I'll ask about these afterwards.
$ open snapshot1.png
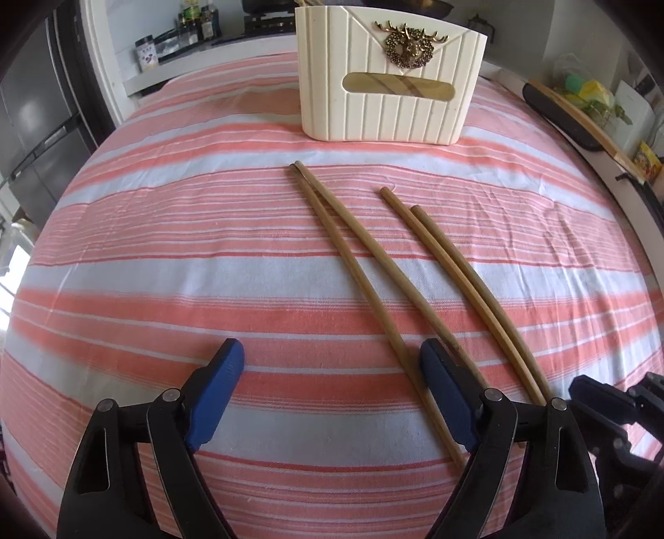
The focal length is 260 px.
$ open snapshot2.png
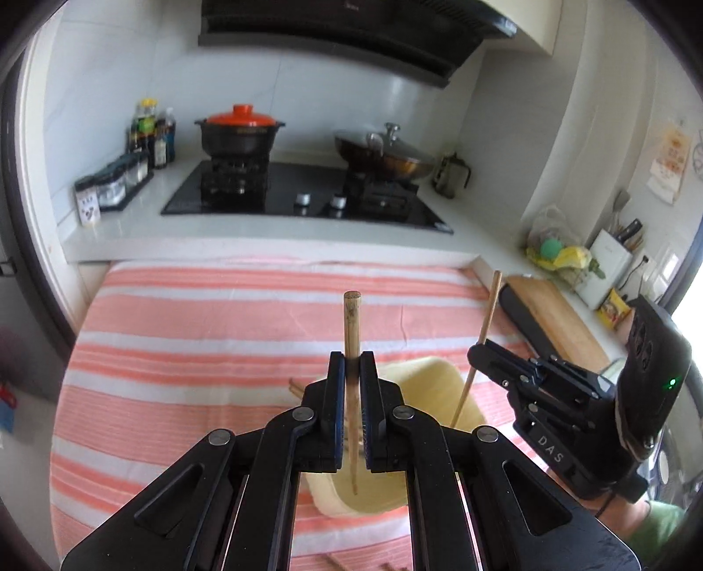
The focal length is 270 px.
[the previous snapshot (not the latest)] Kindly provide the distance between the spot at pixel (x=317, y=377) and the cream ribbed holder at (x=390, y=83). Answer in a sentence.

My estimate is 21.1 cm.

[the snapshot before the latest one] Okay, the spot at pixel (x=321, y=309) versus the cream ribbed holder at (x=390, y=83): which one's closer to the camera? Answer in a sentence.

It's the spot at pixel (x=321, y=309).

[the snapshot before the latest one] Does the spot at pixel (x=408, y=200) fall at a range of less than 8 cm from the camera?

No

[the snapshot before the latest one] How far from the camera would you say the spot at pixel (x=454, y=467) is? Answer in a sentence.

That's 8.4 cm.

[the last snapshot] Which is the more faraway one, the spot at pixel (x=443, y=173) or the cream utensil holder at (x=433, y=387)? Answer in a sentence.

That's the spot at pixel (x=443, y=173).

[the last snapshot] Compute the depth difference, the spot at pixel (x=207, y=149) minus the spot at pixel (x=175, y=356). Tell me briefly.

Something like 25.0 cm.

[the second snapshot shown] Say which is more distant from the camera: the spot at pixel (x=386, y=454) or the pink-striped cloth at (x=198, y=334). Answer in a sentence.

The pink-striped cloth at (x=198, y=334) is further away.

